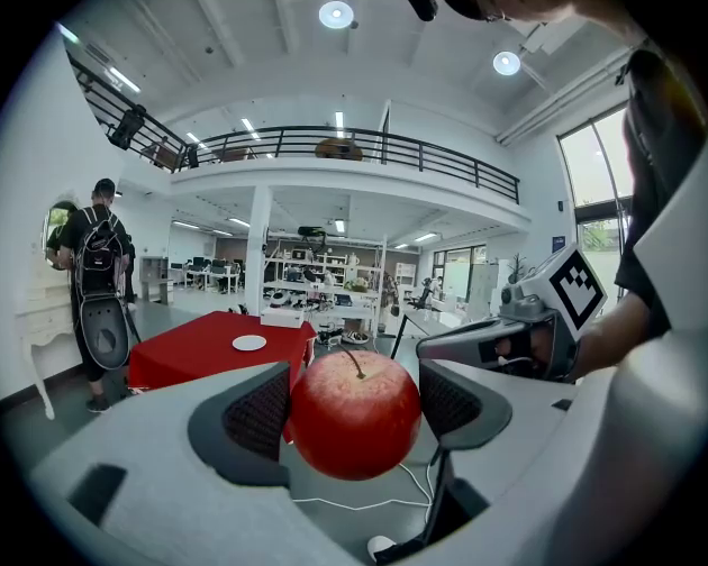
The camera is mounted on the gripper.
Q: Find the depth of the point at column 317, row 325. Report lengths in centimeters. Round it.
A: 278 centimeters
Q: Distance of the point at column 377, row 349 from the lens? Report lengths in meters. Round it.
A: 2.37 meters
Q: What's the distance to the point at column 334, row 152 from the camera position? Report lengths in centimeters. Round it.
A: 258 centimeters
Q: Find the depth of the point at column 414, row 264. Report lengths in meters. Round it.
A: 6.84 meters
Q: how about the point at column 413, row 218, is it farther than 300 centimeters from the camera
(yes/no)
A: Yes
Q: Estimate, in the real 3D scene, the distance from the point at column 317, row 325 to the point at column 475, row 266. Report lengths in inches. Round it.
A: 171 inches
